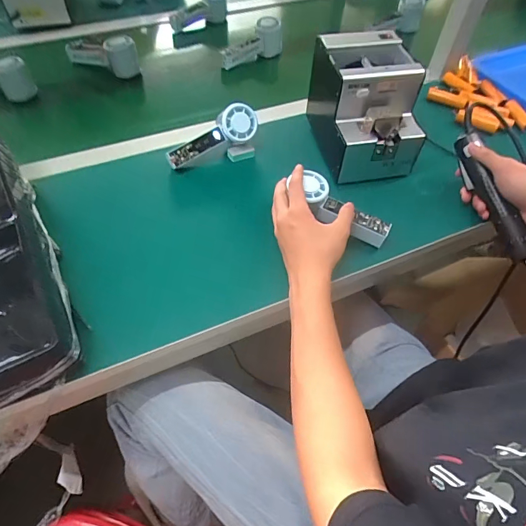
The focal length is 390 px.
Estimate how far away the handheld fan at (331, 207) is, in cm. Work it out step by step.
Edge pixels: (303, 177), (387, 237)
True span ~ 14.0 cm
Span in pixels = sqrt((387 - 303)**2 + (237 - 177)**2) = 103 px
Depth = focal length * true span / span in pixels = 390 * 14.0 / 103 = 53.0 cm
